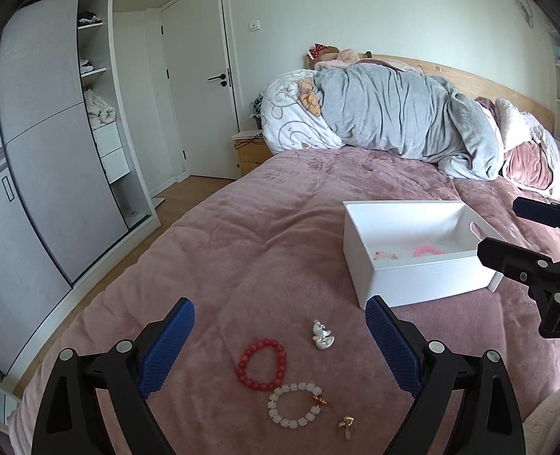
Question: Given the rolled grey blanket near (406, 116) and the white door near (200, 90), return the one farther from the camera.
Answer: The white door.

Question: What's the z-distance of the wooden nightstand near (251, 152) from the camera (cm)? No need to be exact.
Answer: Approx. 148 centimetres.

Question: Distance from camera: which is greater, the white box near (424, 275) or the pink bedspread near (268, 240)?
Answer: The pink bedspread.

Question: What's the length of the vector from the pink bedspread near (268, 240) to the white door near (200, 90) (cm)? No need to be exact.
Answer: Approx. 196 centimetres.

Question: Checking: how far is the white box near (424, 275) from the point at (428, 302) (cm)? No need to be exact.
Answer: Approx. 8 centimetres.

